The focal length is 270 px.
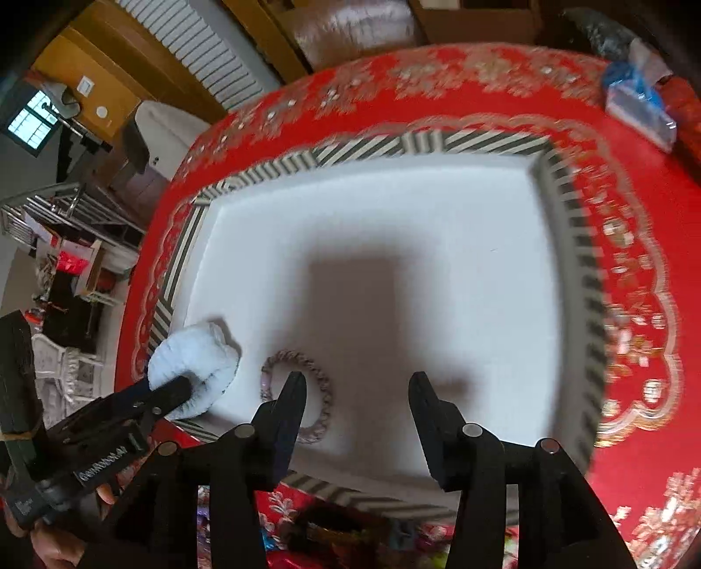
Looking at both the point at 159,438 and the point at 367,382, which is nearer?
the point at 367,382

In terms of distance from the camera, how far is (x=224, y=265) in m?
0.231

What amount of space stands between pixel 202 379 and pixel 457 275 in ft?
0.627

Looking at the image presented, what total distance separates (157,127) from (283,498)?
867 mm

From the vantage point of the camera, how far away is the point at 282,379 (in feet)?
0.572

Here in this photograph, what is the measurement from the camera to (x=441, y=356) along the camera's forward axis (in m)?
0.144

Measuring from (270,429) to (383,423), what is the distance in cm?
8.4

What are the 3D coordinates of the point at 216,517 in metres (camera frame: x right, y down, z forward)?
(-0.031, 0.048, 0.042)

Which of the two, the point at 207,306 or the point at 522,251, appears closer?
the point at 522,251

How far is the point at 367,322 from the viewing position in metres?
0.166

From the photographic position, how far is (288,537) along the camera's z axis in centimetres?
13.5

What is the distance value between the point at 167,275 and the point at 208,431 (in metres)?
0.151

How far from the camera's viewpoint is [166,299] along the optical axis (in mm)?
213

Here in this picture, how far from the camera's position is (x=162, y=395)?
0.450 feet

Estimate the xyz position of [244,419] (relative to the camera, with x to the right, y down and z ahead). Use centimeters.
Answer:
(-8.1, 8.2, 17.7)

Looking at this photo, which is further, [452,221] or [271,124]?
[271,124]

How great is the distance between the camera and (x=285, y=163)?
0.197m

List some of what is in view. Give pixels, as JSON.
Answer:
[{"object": "blue packet", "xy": [635, 101]}]
